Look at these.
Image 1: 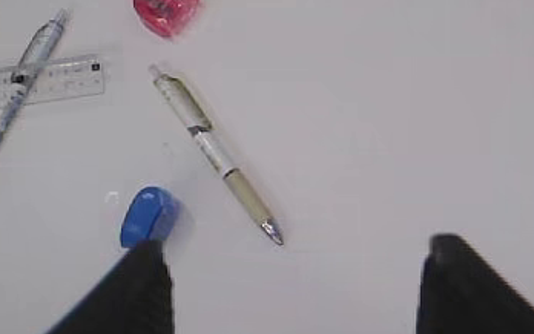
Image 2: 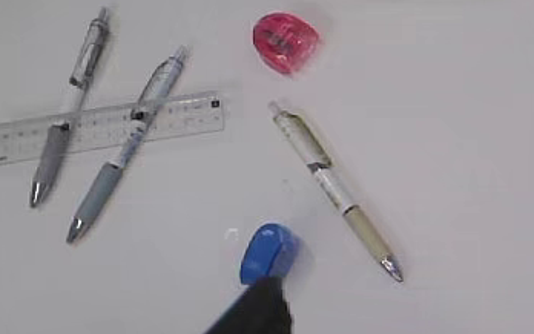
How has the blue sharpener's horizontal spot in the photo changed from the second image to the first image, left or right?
Left
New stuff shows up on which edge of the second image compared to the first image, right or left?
Left
